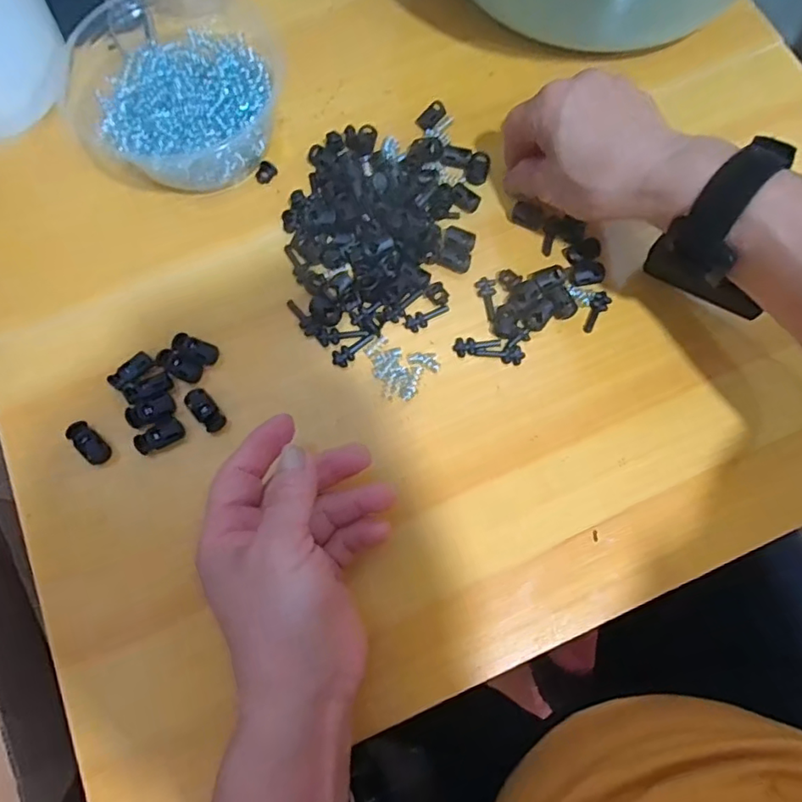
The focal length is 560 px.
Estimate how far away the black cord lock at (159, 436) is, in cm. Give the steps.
Endpoints: (135, 448), (183, 426)
Physical span ≈ 3.1 cm
Span in the image = √((183 − 135)² + (448 − 426)²) = 53 px
Distance = focal length × physical span ÷ span in the image = 560 × 3.1 ÷ 53 = 32.8 cm
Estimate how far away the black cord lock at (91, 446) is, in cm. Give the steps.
Endpoints: (71, 423), (106, 462)
Physical span ≈ 3.1 cm
Span in the image = √((106 − 71)² + (462 − 423)²) = 52 px
Distance = focal length × physical span ÷ span in the image = 560 × 3.1 ÷ 52 = 33.4 cm
